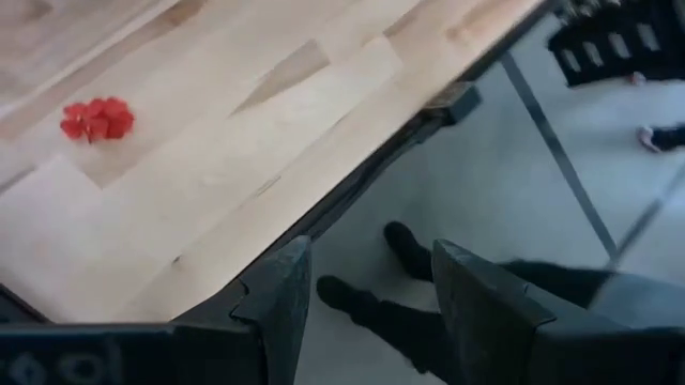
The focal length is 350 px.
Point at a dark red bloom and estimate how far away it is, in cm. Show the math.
Position in the image: (101, 119)
Endpoints: (94, 100), (99, 138)
Size in pixels = √((99 − 94)² + (138 − 100)²) = 38 px
Real size ≈ 3.3 cm
Distance from the camera = focal length × real size / size in pixels = 350 × 3.3 / 38 = 30.4 cm
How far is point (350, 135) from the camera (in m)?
0.38
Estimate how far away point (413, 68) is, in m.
0.40
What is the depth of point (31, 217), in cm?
28.9
